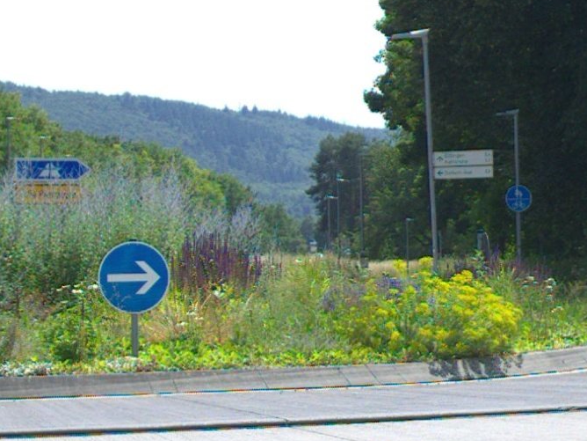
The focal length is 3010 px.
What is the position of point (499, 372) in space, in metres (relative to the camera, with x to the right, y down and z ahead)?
(1.75, 1.28, 25.51)

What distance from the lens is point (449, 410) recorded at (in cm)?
2164

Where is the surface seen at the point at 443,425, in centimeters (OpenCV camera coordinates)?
(104, 142, 2094)

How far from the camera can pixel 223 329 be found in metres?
25.0

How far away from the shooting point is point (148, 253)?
82.8 ft

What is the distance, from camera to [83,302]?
2853 centimetres

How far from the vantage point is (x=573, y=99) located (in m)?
75.0

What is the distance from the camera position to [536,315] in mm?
26214

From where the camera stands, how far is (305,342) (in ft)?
83.3

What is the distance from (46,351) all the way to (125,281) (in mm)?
1004

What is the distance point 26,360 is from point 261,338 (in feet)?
7.64

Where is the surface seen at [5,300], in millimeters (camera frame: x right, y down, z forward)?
(-2297, 634, 24172)

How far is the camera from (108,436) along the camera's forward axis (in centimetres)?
2039

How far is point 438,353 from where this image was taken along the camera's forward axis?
2564 cm
